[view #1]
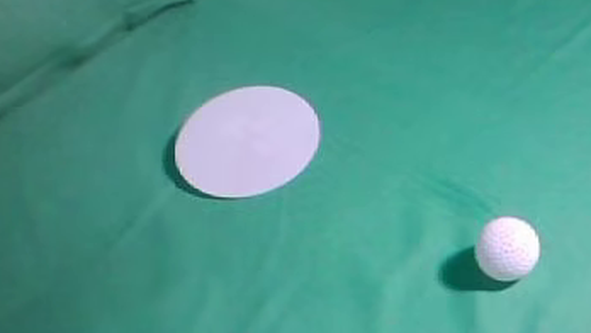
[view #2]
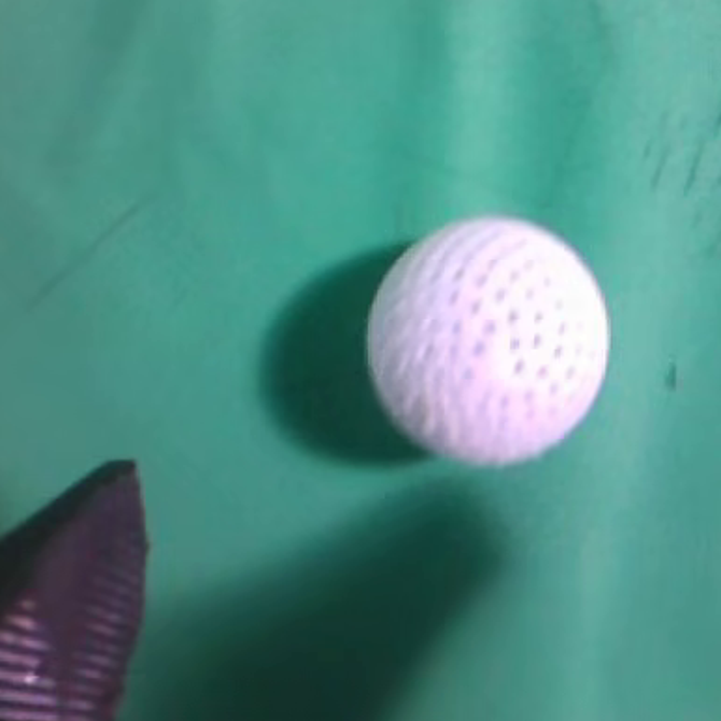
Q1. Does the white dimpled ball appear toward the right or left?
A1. right

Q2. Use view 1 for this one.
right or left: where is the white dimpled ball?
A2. right

